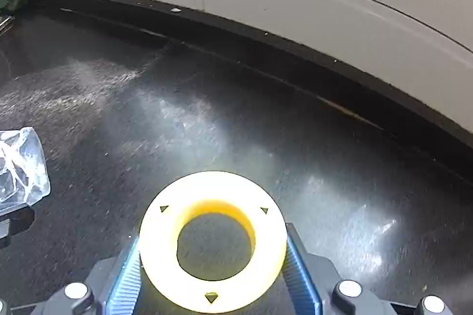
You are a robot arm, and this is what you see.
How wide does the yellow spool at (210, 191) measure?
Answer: 5.4 centimeters
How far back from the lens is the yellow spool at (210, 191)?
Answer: 11.8 centimeters
